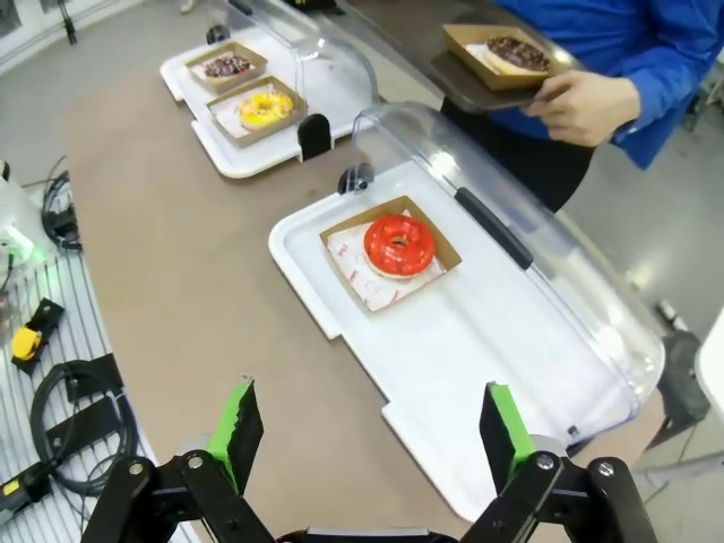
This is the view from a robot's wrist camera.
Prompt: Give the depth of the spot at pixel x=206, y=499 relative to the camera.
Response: 3.1 in

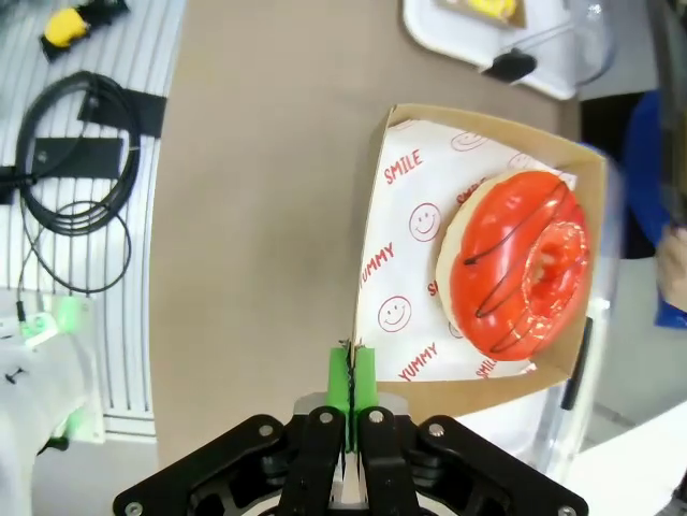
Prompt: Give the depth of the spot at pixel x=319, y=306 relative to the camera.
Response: 17.2 in

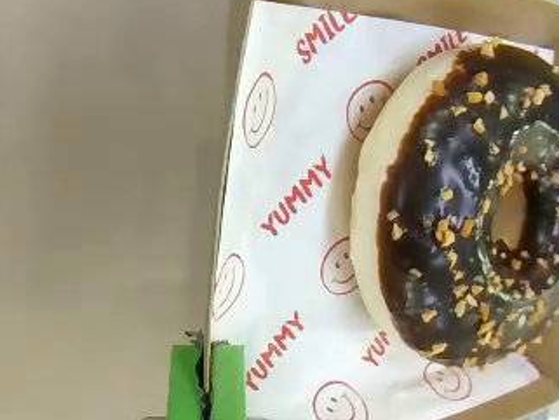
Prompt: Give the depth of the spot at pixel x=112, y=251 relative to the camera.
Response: 16.4 in

